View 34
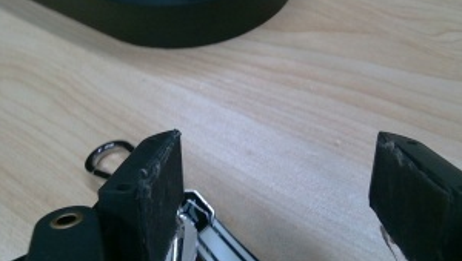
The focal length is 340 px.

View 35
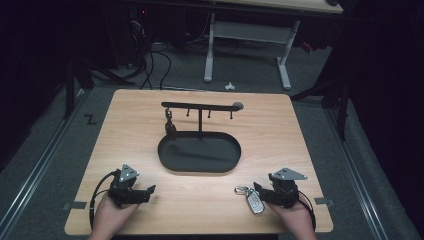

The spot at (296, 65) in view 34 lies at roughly 18 cm from the camera.
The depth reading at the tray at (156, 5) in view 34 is 17 cm.
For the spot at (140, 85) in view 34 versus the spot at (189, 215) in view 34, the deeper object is the spot at (140, 85) in view 34.
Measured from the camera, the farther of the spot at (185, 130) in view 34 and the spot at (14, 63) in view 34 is the spot at (14, 63) in view 34.
